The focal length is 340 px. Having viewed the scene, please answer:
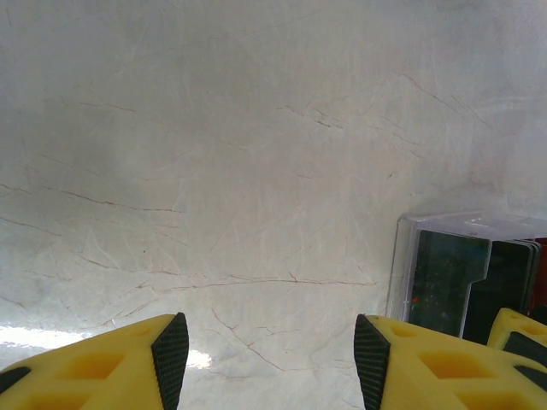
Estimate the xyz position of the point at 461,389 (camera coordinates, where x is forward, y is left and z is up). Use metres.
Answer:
(0.056, -0.033, -0.031)

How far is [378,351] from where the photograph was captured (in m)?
0.075

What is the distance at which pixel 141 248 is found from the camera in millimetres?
132

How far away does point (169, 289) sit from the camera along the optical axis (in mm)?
140

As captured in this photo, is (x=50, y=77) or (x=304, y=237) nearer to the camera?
(x=50, y=77)

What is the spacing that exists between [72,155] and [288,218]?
0.309 feet

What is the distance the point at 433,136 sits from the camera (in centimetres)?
20.6

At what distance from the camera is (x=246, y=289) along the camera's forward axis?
0.159 meters

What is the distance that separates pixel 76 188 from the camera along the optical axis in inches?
4.60

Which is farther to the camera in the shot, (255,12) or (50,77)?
(255,12)

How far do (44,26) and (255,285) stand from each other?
0.128 metres

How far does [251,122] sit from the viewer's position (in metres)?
0.145

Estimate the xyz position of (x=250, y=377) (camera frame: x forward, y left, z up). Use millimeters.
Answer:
(170, 9, -87)

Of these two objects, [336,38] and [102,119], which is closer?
[102,119]

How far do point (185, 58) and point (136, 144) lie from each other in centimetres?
3.8

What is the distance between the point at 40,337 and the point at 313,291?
122mm

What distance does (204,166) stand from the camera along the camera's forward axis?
138 millimetres

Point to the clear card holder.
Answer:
(406, 266)
